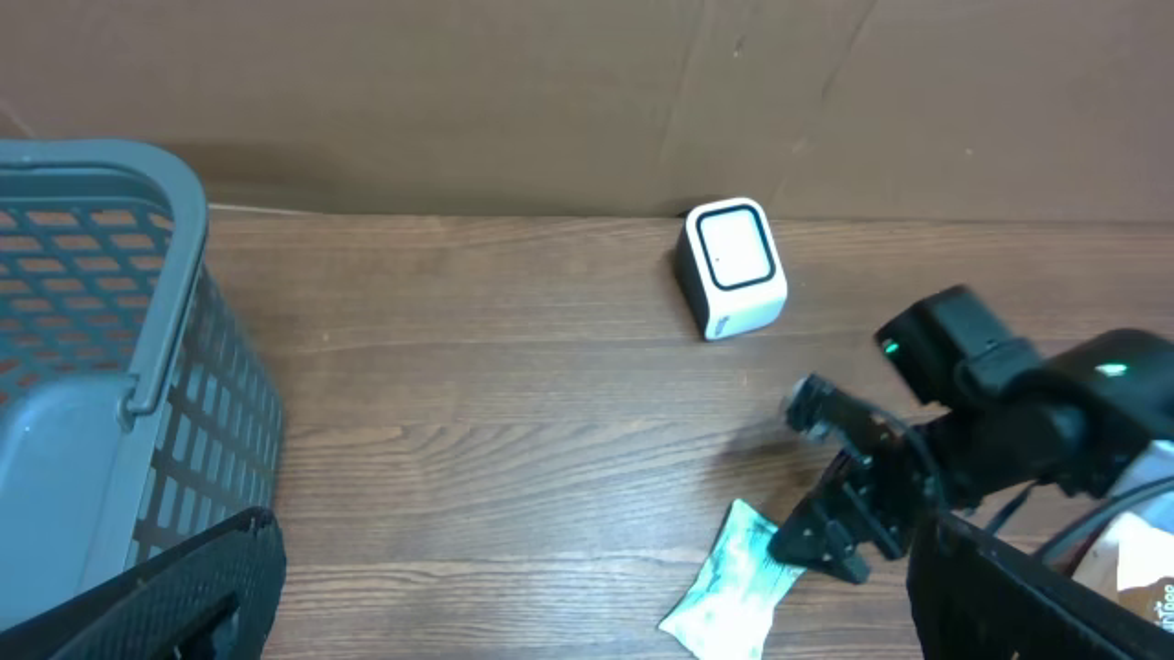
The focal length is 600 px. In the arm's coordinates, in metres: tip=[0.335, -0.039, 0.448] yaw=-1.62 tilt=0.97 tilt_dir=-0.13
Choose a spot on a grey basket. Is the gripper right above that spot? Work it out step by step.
Grey basket: pixel (140, 404)
Where the gripper would land: (526, 637)
Error right in the picture ≈ -0.201 m
Error up in the picture ≈ 0.091 m
Picture right, in the arm's axes = (cos(yaw), sin(yaw)) = (cos(-1.62), sin(-1.62)) = (-0.049, -0.999)
Picture up, in the arm's axes = (-sin(yaw), cos(yaw)) = (0.999, -0.049)
Move = error right × picture right + error up × picture up = -0.201 × (-0.049, -0.999) + 0.091 × (0.999, -0.049) = (0.101, 0.196) m
New position = tip + move = (0.335, -0.039) + (0.101, 0.196) = (0.436, 0.157) m
Length of the move = √(0.101² + 0.196²) = 0.220 m
Lined up (within 0.02 m)? 0.220 ≥ 0.02, so no
